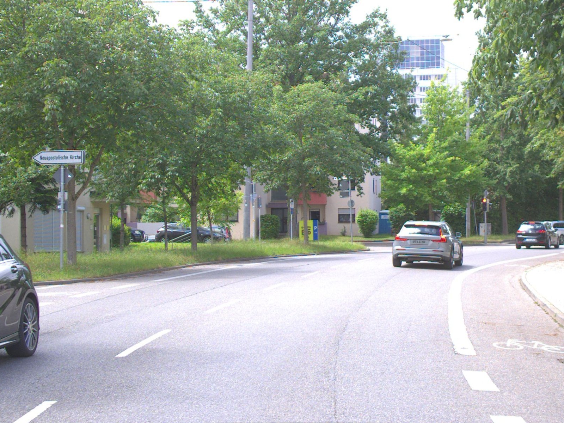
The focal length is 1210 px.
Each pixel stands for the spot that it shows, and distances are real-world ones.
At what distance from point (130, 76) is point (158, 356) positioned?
2186 cm

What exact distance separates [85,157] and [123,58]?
109 inches

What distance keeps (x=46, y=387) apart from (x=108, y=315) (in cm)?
873

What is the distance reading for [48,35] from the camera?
31.9 metres

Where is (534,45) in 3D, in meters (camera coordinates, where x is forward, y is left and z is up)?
(16.53, -3.47, 2.26)

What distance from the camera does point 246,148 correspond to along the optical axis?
43509 millimetres

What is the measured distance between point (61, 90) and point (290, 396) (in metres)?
21.4

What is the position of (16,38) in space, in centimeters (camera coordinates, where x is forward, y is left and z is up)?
(3395, 747, 482)

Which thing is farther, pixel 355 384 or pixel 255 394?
pixel 355 384

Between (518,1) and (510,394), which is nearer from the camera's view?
(510,394)

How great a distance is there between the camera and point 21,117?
31.5 m

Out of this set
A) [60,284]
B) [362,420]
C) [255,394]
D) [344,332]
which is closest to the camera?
[362,420]

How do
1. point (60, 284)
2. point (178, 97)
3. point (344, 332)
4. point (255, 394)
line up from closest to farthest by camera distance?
point (255, 394) < point (344, 332) < point (60, 284) < point (178, 97)

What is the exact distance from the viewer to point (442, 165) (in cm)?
7922

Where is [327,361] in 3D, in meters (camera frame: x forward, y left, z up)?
(13.10, -0.49, -1.61)

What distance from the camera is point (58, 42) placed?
30763mm

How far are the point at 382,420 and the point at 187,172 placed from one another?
108ft

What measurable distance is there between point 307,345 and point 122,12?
20344 mm

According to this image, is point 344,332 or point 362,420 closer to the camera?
point 362,420

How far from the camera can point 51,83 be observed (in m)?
35.9

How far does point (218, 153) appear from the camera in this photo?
43.7m

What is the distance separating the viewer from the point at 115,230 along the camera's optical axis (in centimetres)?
5941

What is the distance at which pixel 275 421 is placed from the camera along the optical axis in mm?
9138
